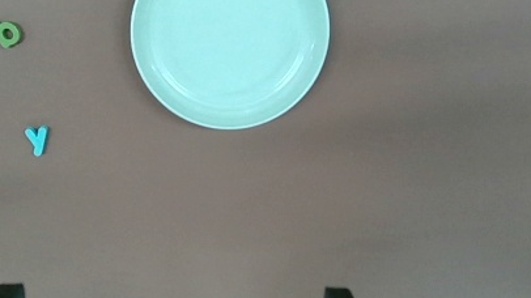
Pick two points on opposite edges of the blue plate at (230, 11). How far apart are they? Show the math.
Actual size ≈ 19.8 cm
Opposite edges: (131, 30), (328, 30)
Size in pixels = 328 - 131 = 197 px
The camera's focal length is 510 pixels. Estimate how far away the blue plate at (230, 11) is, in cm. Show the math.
Depth = focal length · actual size / size in pixels = 510 · 19.8 / 197 = 51.3 cm
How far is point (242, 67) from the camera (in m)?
0.538
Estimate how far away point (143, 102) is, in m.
0.552
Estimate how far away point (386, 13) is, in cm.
52.8
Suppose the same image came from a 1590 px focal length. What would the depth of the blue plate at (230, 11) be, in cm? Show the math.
Depth = focal length · actual size / size in pixels = 1590 · 19.8 / 197 = 159.8 cm
